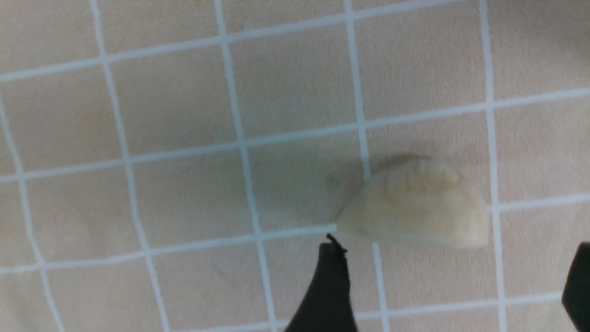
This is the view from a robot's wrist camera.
Straight-line distance, the surface at x=58, y=201 to the surface at x=447, y=223: 158 millimeters.
Along the camera's viewing axis, the surface at x=291, y=275 is 175 millimeters out.
The z-distance from the camera to the surface at x=215, y=31 is 158 millimeters.
The depth of the surface at x=58, y=201 is 175 millimeters.
